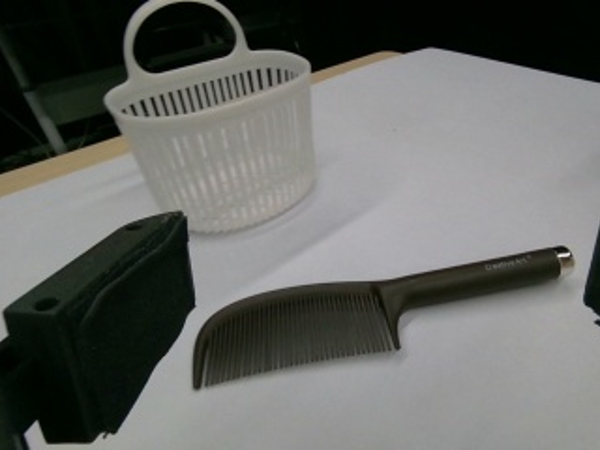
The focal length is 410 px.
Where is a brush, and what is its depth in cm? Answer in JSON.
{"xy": [295, 325], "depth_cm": 22.2}
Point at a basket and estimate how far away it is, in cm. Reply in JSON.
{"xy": [214, 122], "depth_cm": 23.7}
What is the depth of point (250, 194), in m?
0.283
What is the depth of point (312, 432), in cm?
18.1
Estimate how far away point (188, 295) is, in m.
0.089
